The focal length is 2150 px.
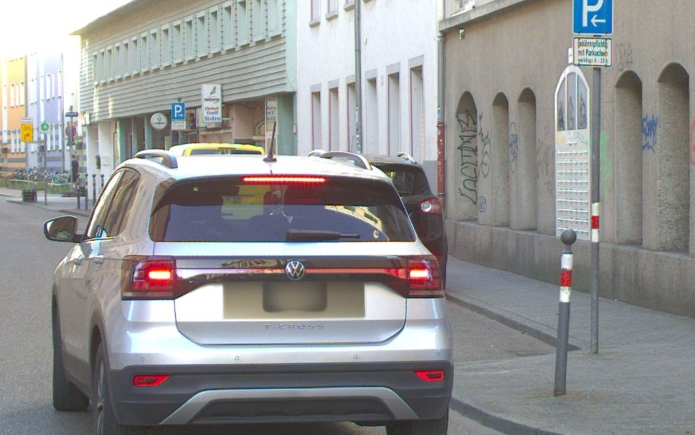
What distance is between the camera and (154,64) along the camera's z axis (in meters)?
69.5

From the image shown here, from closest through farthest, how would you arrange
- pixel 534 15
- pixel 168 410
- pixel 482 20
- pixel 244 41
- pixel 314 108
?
1. pixel 168 410
2. pixel 534 15
3. pixel 482 20
4. pixel 314 108
5. pixel 244 41

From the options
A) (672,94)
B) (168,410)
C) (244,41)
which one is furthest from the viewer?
(244,41)

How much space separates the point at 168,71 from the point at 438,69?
32.6 meters

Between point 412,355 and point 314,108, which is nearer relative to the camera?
point 412,355

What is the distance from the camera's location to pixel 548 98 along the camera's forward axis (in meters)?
27.6

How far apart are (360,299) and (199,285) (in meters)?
0.76

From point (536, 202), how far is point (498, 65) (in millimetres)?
3103

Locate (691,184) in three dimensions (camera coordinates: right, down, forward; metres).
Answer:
(3.36, -0.32, 20.89)

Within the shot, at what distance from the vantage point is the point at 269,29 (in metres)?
52.3

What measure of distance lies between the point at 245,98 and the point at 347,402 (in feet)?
152

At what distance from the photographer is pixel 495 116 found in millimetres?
32161

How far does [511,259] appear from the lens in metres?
29.3

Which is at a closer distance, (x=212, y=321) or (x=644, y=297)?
(x=212, y=321)

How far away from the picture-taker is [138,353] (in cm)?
999

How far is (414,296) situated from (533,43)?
1773 cm

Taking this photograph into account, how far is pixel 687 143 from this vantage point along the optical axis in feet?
68.5

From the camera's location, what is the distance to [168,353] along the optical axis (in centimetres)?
992

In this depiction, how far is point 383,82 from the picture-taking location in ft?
132

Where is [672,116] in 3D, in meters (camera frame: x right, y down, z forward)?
(3.21, -0.99, 21.07)

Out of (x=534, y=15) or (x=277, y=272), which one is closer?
(x=277, y=272)

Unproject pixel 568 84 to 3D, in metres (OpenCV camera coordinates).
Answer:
(2.66, -1.58, 25.74)

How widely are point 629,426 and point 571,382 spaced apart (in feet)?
7.22
